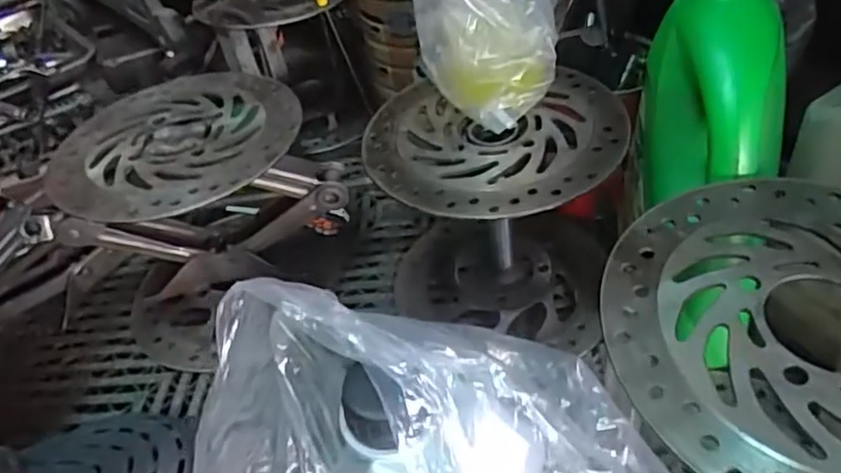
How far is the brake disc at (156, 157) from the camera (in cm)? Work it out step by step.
Endpoints: (49, 198), (298, 98)
Real size ≈ 23.8 cm
Apparent size = √((298 - 49)² + (198 - 98)²) = 268 px
Focal length ≈ 640 px
Depth = focal length · real size / apparent size = 640 · 23.8 / 268 = 56.8 cm
